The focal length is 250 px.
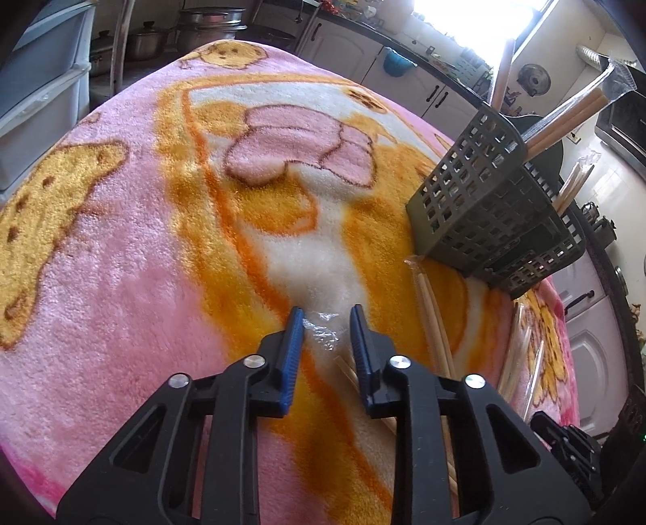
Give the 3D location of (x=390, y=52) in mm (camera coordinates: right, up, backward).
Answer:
(353, 1066, -929)

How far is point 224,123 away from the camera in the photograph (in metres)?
0.180

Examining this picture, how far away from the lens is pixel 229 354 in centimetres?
9.6

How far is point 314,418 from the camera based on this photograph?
95 mm

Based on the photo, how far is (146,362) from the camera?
0.078 m

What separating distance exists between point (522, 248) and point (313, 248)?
187 mm

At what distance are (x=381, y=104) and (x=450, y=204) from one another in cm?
35.8

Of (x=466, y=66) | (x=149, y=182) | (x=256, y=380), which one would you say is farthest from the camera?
(x=466, y=66)

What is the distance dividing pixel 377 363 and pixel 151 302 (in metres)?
0.098

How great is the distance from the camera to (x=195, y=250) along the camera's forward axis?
0.376 ft

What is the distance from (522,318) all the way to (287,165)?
1.010ft

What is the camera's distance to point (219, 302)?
107mm

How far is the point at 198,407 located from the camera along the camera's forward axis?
63 millimetres

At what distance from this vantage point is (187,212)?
12.4cm

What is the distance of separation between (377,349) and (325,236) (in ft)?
0.283

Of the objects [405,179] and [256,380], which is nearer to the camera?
[256,380]

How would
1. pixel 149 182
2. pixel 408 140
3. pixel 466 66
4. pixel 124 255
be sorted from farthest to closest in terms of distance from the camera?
pixel 466 66, pixel 408 140, pixel 149 182, pixel 124 255

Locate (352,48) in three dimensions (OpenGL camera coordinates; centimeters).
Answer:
(16.9, 116.9, -101.7)

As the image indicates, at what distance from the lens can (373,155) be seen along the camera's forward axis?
24.8 cm

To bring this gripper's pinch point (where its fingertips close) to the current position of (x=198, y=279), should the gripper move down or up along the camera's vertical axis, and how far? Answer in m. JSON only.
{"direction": "up", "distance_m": 0.025}

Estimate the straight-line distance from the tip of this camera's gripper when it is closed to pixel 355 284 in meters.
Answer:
0.032

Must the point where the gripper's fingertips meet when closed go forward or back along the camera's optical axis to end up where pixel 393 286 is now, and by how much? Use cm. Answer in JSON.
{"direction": "forward", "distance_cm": 2.7}

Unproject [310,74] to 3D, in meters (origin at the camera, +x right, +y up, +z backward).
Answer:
(-0.022, 0.327, -0.359)

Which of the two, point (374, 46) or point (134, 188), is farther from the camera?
point (374, 46)

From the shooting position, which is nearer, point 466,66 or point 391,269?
point 391,269

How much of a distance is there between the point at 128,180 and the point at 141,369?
0.113m

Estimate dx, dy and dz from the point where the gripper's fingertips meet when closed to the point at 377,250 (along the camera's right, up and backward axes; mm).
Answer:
(38, 40, -38)
